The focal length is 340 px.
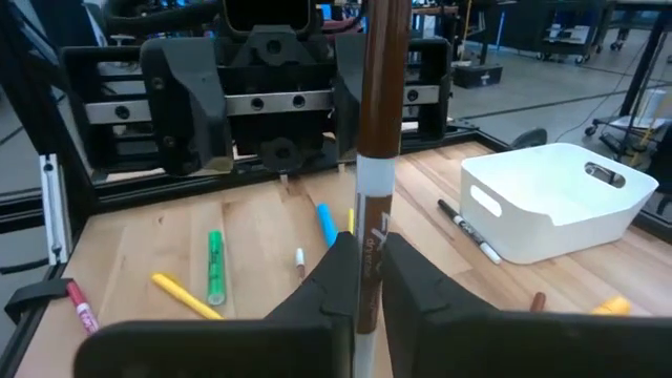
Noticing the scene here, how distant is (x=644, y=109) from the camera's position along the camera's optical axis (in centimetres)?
261.2

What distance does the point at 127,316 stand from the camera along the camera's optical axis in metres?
0.359

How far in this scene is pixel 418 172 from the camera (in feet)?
1.999

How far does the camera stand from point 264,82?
167 mm

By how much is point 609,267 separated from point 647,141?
8.970 feet

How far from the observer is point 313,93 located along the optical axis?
16.8cm

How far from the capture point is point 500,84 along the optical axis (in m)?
4.115

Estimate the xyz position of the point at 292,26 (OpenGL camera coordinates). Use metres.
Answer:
(-0.022, 0.087, -0.179)

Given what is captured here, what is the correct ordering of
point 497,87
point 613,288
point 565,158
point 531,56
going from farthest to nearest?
point 531,56
point 497,87
point 565,158
point 613,288

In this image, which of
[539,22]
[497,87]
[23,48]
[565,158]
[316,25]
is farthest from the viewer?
[539,22]

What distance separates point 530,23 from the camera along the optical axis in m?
4.723

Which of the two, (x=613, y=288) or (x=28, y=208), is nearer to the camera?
(x=613, y=288)

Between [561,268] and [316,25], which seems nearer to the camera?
[316,25]

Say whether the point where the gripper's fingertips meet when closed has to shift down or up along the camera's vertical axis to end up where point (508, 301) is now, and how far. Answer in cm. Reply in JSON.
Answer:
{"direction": "down", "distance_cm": 9.8}

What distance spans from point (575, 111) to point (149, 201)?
12.548 ft

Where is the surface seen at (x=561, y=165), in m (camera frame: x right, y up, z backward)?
(0.338, 0.039, -0.503)

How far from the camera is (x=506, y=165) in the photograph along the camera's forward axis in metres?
0.475

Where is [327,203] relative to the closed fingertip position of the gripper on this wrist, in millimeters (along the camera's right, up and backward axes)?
(-21, 1, -424)

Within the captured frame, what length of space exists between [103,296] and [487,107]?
3.701 metres

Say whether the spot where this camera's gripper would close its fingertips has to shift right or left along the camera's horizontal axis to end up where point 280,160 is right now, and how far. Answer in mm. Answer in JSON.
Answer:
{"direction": "left", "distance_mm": 39}

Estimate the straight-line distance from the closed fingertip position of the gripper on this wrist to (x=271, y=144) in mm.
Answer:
93

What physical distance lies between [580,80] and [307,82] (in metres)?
5.121

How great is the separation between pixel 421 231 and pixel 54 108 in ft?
1.700

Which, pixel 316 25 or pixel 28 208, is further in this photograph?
pixel 28 208

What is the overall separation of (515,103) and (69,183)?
12.806 ft

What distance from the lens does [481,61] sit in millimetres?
4407

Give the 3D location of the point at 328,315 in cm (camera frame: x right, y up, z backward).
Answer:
(-0.1, -2.1, -5.9)
